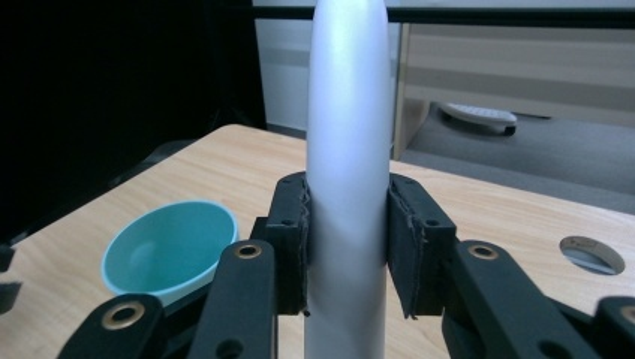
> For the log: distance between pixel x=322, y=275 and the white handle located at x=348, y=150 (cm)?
3.7cm
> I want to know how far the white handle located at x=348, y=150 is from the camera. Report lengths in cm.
8.9cm
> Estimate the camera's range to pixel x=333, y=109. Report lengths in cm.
9.0cm
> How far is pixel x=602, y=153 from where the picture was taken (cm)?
148.2cm
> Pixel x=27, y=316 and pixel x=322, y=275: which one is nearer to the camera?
pixel x=322, y=275
